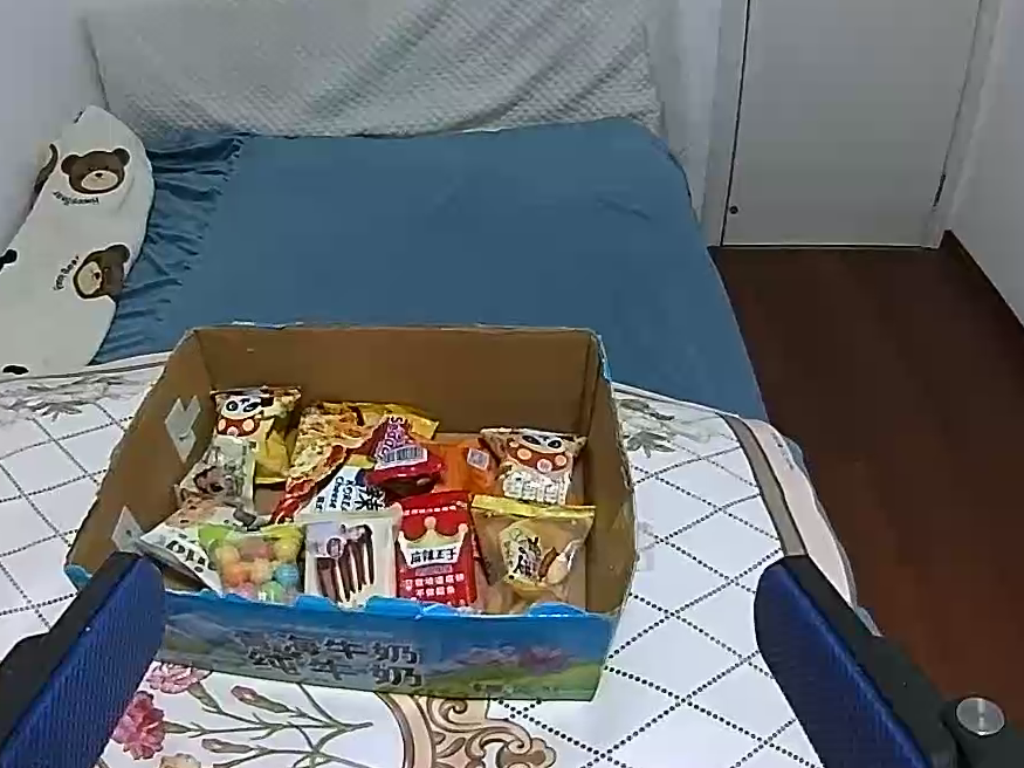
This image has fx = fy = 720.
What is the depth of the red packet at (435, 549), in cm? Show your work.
Physical span: about 5.3 cm
Edges: (397, 549), (474, 549)
Span in the image = 474 - 397 = 77 px
Distance from the camera = focal length * physical span / span in the image = 720 * 5.3 / 77 = 49.6 cm
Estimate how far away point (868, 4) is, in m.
1.578
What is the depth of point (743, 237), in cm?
213.4
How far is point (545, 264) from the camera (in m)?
1.347
